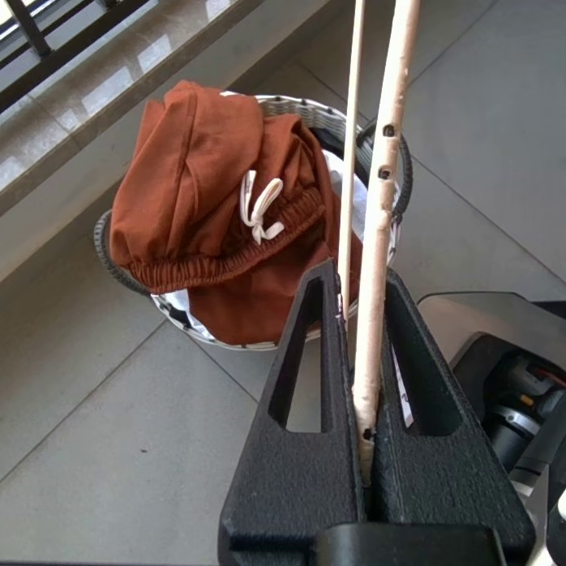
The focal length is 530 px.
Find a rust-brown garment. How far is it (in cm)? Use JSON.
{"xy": [184, 246], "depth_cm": 59.1}
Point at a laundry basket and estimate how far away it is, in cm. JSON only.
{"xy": [324, 120], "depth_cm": 78.3}
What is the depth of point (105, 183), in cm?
101.0
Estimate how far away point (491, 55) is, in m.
1.241
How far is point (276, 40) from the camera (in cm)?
111.3
